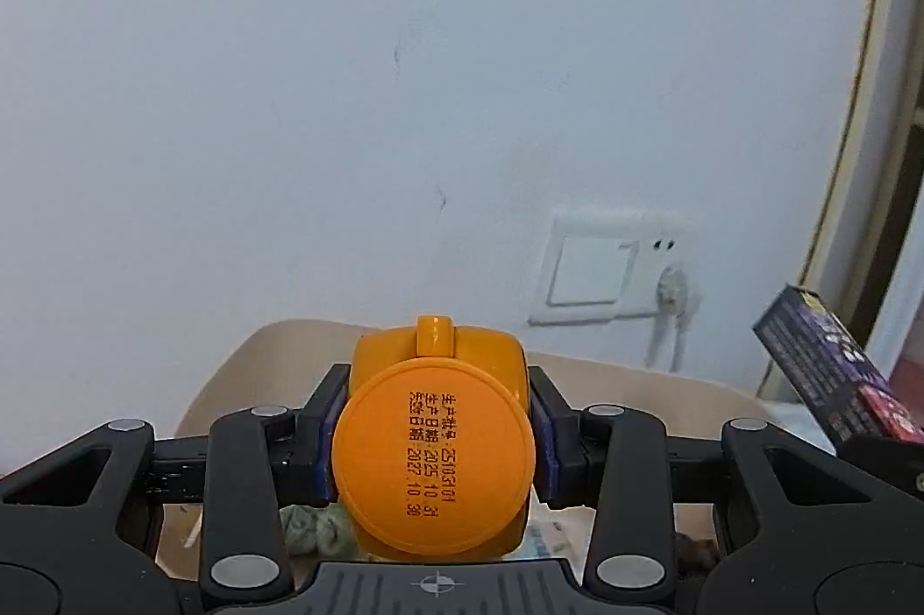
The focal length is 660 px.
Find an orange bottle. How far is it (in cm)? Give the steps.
Pixel: (434, 463)
Opposite edges: (334, 433), (533, 444)
Size in pixels = √((533 − 334)² + (444 − 433)²) = 199 px
Actual size ≈ 3.3 cm
Depth = focal length × actual size ÷ size in pixels = 660 × 3.3 ÷ 199 = 10.9 cm
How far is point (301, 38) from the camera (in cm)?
32.8
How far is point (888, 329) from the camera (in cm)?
57.4
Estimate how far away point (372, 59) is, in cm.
35.0
